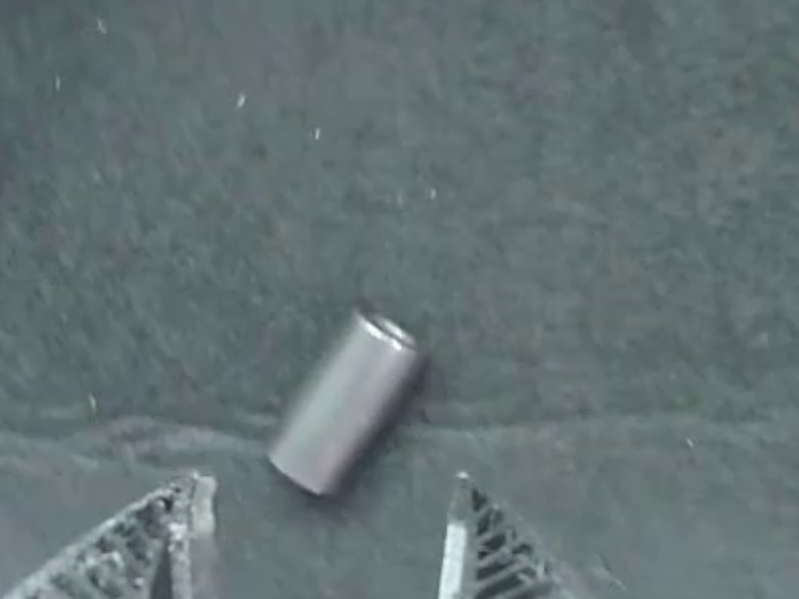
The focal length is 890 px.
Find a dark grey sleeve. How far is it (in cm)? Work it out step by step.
Pixel: (347, 404)
Edge pixels: (293, 480), (398, 327)
Span in the image = √((398 − 293)² + (480 − 327)²) = 186 px
Actual span ≈ 3.7 cm
Depth = focal length × actual span / span in the image = 890 × 3.7 / 186 = 17.7 cm
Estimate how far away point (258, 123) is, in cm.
18.4
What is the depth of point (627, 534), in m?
0.167
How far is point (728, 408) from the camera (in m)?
0.159
